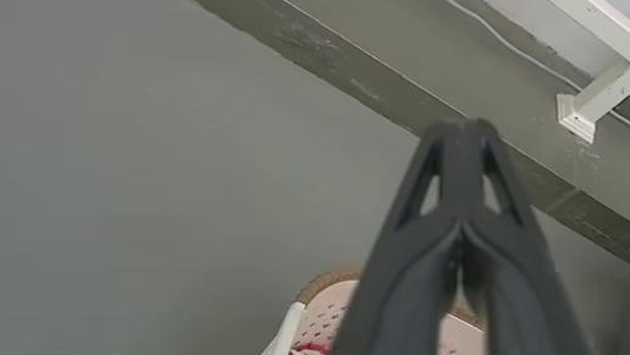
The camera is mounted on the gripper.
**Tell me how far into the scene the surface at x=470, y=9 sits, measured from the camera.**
922mm.

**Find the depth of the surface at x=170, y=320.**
531mm.

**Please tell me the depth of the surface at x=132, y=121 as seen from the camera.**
610mm.

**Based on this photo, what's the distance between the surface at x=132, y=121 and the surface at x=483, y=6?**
612mm.

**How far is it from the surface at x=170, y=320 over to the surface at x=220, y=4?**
368mm.

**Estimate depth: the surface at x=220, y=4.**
719mm.

